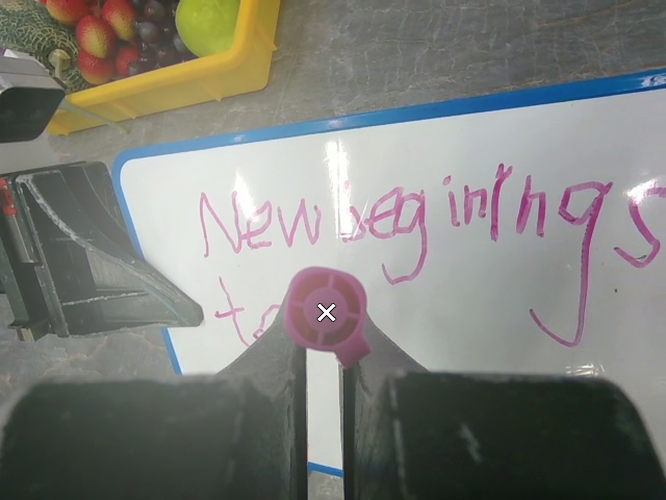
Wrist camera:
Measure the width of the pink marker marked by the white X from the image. 17 mm.
